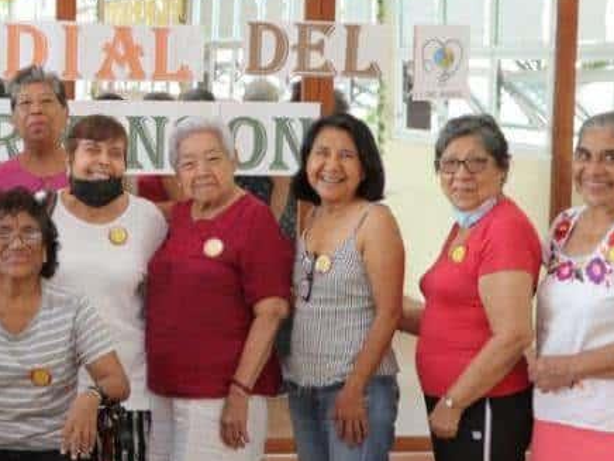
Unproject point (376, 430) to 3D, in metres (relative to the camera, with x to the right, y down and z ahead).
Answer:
(0.16, 0.47, 3.59)

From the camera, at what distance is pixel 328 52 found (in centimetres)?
521

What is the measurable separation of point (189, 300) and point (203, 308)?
1.5 inches

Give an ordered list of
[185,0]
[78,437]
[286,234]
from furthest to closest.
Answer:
[185,0] > [286,234] > [78,437]

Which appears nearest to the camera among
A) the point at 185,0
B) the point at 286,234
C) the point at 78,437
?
the point at 78,437

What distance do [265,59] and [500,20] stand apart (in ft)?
2.85

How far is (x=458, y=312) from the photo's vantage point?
3.43 metres

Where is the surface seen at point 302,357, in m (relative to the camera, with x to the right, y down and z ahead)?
(-0.01, 0.31, 3.63)

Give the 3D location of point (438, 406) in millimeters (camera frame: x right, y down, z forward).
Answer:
(290, 394, 3422)

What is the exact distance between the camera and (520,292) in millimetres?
3328

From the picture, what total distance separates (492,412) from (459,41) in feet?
7.31

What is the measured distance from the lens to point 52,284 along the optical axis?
11.2 ft

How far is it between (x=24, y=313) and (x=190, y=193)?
0.56 metres

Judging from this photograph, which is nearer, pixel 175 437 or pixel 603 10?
pixel 175 437

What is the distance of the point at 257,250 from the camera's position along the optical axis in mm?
3550

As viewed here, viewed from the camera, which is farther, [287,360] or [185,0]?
[185,0]

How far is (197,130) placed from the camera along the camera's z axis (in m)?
3.58

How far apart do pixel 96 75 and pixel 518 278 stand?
215cm

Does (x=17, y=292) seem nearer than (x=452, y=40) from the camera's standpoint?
Yes

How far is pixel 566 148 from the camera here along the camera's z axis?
557 centimetres

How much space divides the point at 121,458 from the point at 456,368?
0.83 meters

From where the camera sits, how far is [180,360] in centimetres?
357

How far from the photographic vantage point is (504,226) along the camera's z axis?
335 centimetres
